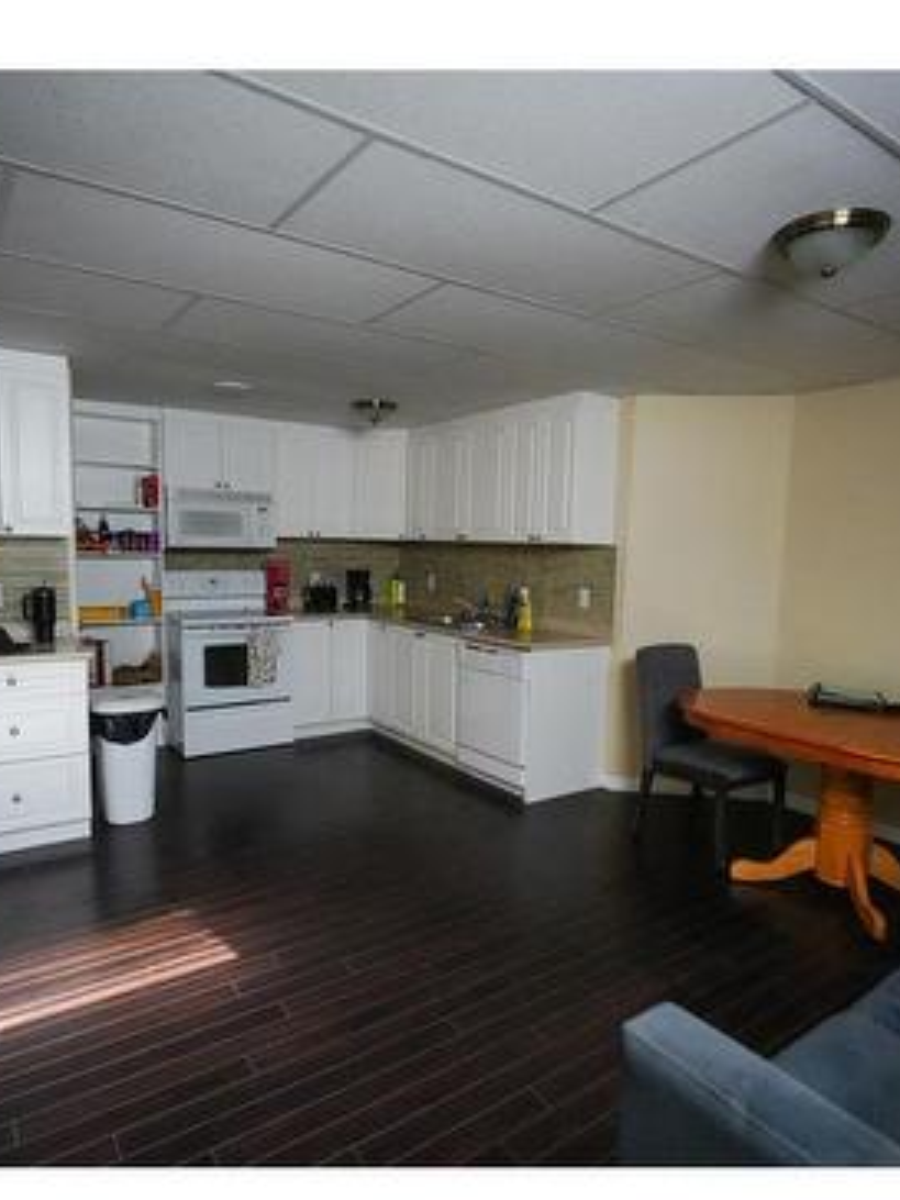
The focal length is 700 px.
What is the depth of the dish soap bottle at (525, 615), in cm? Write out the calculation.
Edges: (524, 584), (524, 640)
Physical span ≈ 36.0 cm
Apparent span = 640 − 584 = 56 px
Distance = focal length × physical span / apparent span = 700 × 36.0 / 56 = 450.0 cm
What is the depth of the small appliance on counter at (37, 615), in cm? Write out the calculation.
Edges: (39, 585), (41, 645)
Physical span ≈ 30.0 cm
Apparent span = √((41 − 39)² + (645 − 585)²) = 60 px
Distance = focal length × physical span / apparent span = 700 × 30.0 / 60 = 350.0 cm
